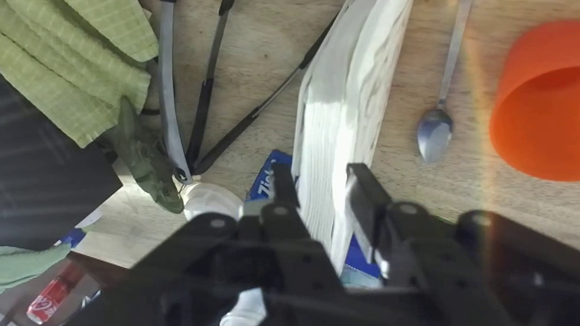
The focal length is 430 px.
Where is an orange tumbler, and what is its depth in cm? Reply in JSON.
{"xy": [554, 49], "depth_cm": 24.0}
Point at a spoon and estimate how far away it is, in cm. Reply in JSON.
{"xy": [435, 129], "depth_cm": 35.0}
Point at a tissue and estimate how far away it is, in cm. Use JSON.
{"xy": [331, 122], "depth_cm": 19.2}
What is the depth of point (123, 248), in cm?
73.7
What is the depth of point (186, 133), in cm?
49.2
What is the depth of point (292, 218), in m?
0.12
